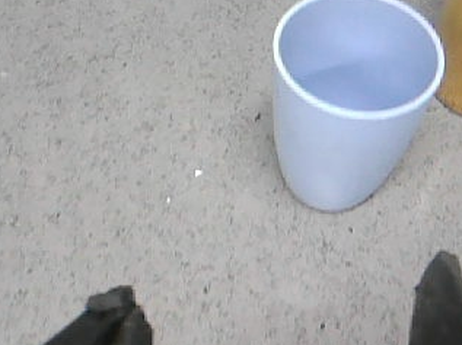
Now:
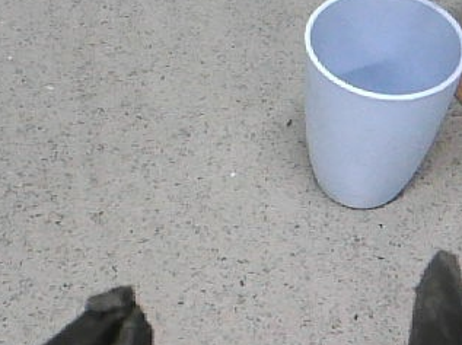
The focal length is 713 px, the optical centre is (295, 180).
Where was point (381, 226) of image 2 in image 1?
[350, 230]
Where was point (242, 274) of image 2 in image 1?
[206, 281]
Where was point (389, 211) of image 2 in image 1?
[359, 214]
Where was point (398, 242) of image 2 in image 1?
[367, 247]
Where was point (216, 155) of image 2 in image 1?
[181, 150]
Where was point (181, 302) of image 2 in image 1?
hidden
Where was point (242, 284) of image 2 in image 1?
[206, 291]
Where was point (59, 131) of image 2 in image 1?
[13, 123]
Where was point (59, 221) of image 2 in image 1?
[13, 223]
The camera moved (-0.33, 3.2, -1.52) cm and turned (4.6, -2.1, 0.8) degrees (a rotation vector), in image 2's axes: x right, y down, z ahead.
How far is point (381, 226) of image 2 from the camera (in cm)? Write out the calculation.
Same point in image 1: (350, 230)
Lens distortion: small
Corrected for the turn = (350, 230) rotated by (-4.6, 2.1, -0.8) degrees = (378, 287)
Parallax in y = 287 − 226 = 61 px
Pixels from centre = 287 − 180 = 107 px
Depth = (focal length × move down − pixels from centre × move ahead) / parallax = (713 × 3.2 − 107 × (-1.52)) / 61 = (2281.6 − (-162.64)) / 61 = 2444.24 / 61 = 40.1 cm
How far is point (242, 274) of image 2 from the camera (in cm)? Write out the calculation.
Same point in image 1: (206, 281)
Lens distortion: small
Corrected for the turn = (206, 281) rotated by (-4.6, 2.1, -0.8) degrees = (233, 341)
Parallax in y = 341 − 274 = 67 px
Pixels from centre = 341 − 180 = 161 px
Depth = (focal length × move down − pixels from centre × move ahead) / parallax = (713 × 3.2 − 161 × (-1.52)) / 67 = (2281.6 − (-244.72)) / 67 = 2526.32 / 67 = 37.7 cm
